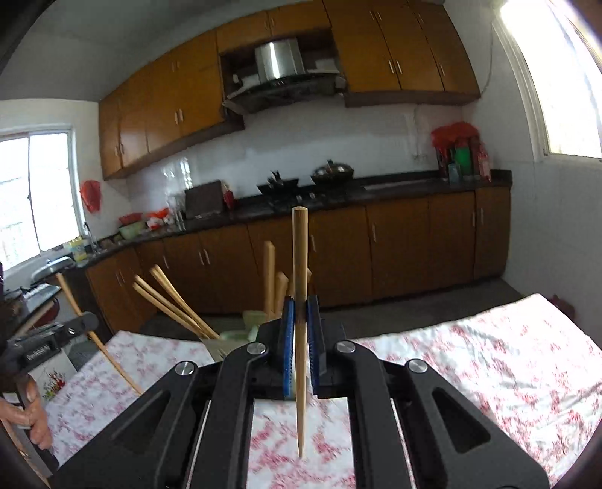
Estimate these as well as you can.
What's the camera's distance to point (395, 349)? In meters, please.
about 0.4 meters
how far away is point (294, 316) from the camera in this shot
In meters, please.
about 0.1 meters
Where along the depth axis is point (225, 195), counting from the camera? In meters, please.
about 2.0 meters
Give the 3D distance separating point (418, 215) and point (294, 316). In meters, please.
about 1.4 meters
Report the depth value at point (418, 215). In meters, please.
about 1.3 meters
Estimate depth: point (364, 334). In meters, please.
about 1.3 meters
Quick one: depth of point (163, 254)? In meters, please.
about 1.6 meters
